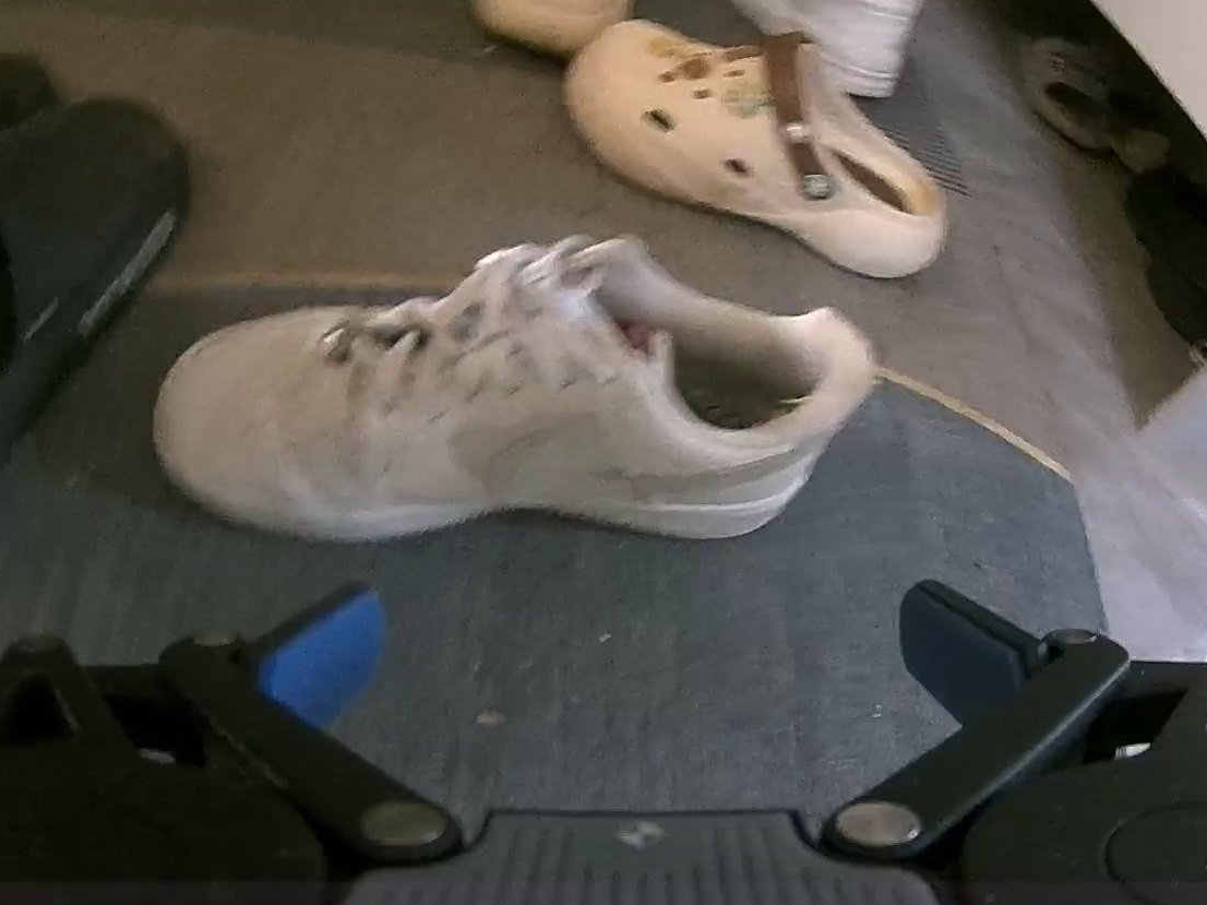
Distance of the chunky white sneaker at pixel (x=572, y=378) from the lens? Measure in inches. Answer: 10.7 inches
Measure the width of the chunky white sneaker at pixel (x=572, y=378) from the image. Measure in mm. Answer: 98 millimetres
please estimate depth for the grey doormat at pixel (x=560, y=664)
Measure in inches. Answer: 12.8 inches
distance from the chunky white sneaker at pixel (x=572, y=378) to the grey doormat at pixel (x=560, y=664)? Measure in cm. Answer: 12.8 centimetres
